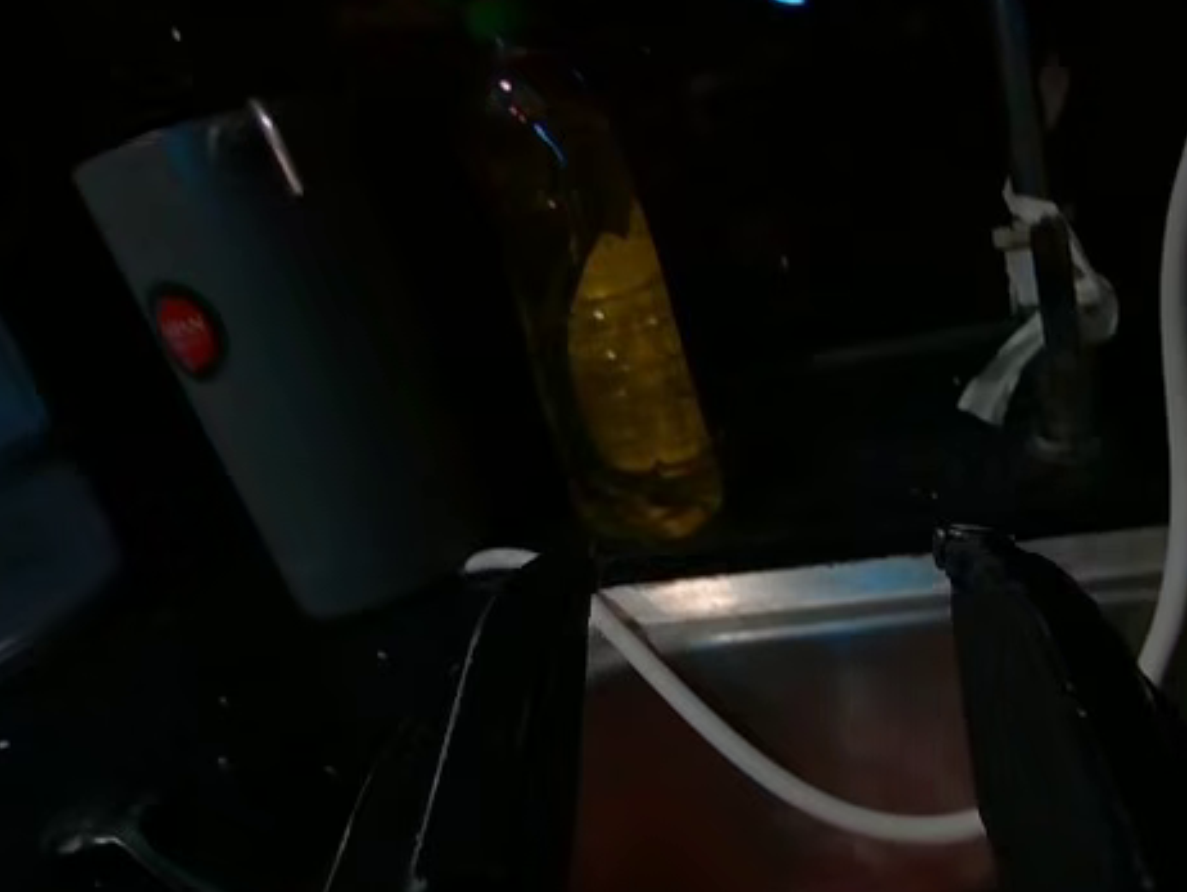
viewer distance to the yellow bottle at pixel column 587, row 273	48 centimetres
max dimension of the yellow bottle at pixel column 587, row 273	23 centimetres
